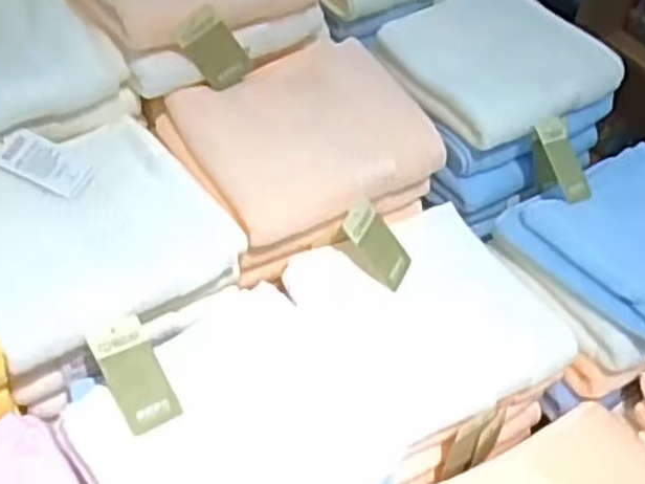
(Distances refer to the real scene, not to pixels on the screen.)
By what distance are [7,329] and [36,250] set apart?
60mm

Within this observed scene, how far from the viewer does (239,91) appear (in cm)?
70.5

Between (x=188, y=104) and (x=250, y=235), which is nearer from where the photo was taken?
(x=250, y=235)

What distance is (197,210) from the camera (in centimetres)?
62.6

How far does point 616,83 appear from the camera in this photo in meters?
0.774

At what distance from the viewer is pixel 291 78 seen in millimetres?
719

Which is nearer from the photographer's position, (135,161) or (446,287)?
(135,161)

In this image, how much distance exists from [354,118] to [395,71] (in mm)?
73

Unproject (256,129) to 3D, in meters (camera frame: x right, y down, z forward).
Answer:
(-0.055, -0.093, 0.681)

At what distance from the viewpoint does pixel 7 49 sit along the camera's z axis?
65.3cm

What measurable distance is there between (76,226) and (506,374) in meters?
0.348

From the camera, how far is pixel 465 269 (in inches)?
28.19

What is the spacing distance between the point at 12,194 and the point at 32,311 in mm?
91

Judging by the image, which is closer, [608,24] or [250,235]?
[250,235]

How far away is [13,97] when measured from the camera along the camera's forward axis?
622 millimetres

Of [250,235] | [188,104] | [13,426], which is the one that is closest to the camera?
[13,426]

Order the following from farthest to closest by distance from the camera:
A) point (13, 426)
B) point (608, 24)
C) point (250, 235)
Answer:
1. point (608, 24)
2. point (250, 235)
3. point (13, 426)

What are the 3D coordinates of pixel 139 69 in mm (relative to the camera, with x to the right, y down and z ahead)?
(-145, -137, 653)

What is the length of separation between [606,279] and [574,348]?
0.201 ft

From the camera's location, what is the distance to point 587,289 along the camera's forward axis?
0.670 m

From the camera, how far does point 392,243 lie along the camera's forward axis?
66.6cm

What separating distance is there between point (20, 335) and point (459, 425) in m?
0.326

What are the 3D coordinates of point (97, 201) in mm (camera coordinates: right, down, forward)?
(-170, -31, 620)
